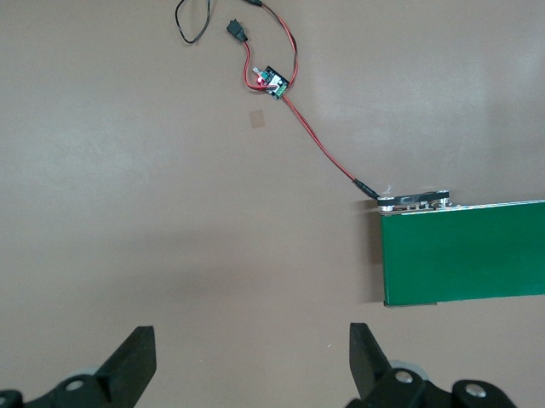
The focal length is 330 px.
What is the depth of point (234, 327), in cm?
62.3
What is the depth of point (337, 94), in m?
0.562
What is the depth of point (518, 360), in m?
0.601
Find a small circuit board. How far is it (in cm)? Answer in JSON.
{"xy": [269, 76], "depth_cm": 55.6}
